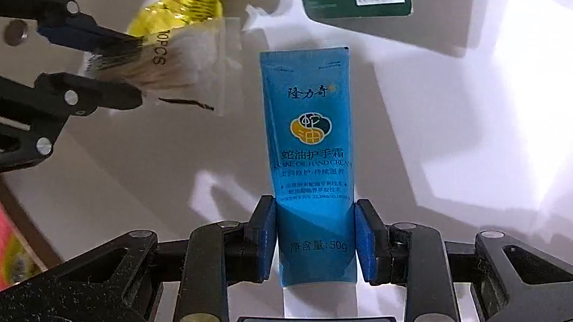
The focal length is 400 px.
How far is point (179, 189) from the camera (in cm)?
23.2
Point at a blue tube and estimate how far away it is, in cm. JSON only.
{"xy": [312, 149], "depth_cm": 14.8}
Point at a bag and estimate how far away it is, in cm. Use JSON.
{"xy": [189, 63], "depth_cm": 18.6}
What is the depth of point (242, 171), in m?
0.227
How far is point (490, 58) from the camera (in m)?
0.211
